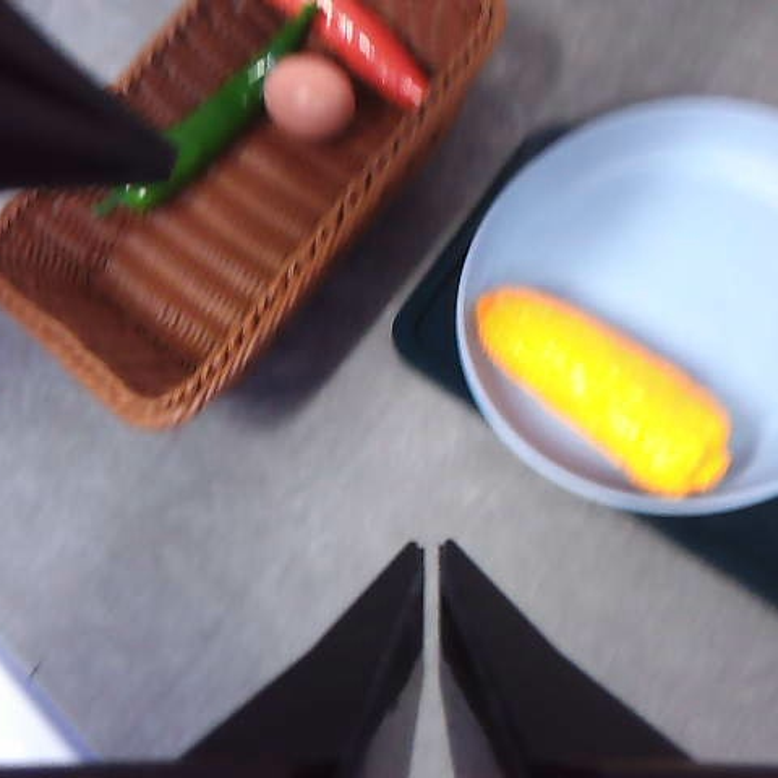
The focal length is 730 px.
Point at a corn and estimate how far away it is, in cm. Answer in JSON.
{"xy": [662, 428], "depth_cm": 30.0}
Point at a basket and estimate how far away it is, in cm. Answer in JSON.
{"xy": [158, 307], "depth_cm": 44.4}
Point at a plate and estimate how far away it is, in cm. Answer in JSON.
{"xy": [712, 226], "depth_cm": 37.0}
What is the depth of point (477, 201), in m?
0.410
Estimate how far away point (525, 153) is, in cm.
41.6
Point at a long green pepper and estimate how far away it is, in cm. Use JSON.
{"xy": [222, 117], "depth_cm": 44.1}
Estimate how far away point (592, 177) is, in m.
0.386
